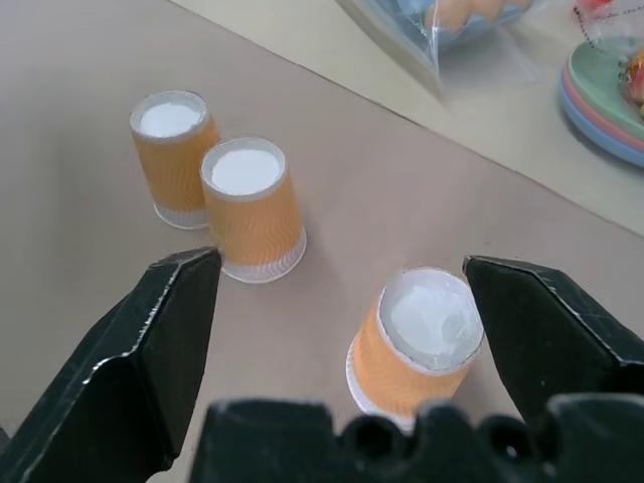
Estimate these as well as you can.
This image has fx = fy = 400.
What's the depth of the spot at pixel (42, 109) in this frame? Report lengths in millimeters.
approx. 408 mm
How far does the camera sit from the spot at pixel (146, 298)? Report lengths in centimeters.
approx. 6.8 cm
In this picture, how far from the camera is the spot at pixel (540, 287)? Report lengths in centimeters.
approx. 7.3 cm
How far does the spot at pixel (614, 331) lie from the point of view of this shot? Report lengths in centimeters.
approx. 6.3 cm
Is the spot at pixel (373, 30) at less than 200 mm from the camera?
no
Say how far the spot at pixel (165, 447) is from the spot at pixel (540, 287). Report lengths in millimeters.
approx. 72 mm
